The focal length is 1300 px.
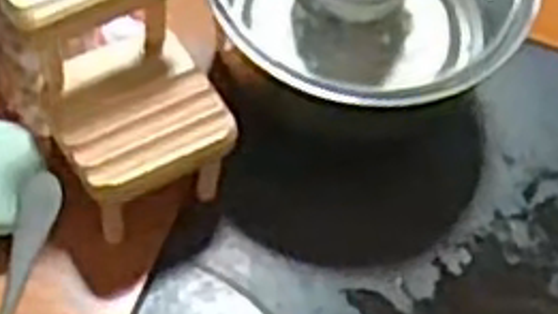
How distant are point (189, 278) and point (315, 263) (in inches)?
2.54

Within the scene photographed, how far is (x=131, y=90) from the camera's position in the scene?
2.037 ft

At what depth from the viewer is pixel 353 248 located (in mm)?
657

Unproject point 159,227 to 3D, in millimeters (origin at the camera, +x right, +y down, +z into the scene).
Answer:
(-60, 35, 645)

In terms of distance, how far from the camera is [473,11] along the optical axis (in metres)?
0.688

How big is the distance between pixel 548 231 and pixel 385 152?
0.093 metres

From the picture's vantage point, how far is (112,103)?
615mm

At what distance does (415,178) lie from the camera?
0.669 metres

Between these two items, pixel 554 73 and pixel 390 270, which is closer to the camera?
pixel 390 270

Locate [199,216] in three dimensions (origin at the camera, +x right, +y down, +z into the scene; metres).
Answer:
(-0.040, 0.030, 0.653)

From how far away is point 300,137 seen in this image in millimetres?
660

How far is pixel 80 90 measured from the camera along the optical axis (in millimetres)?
615

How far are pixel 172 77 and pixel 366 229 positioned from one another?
12.6 cm

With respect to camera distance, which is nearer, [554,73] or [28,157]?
[28,157]

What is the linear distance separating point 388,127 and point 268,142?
61 mm

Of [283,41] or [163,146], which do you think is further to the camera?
[283,41]

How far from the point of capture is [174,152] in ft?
1.991

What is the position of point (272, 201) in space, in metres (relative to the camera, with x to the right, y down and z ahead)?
(-0.003, 0.023, 0.659)

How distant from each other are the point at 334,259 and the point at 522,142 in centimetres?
12.5

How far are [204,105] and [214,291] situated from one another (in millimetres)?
93

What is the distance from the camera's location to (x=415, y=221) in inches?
26.28
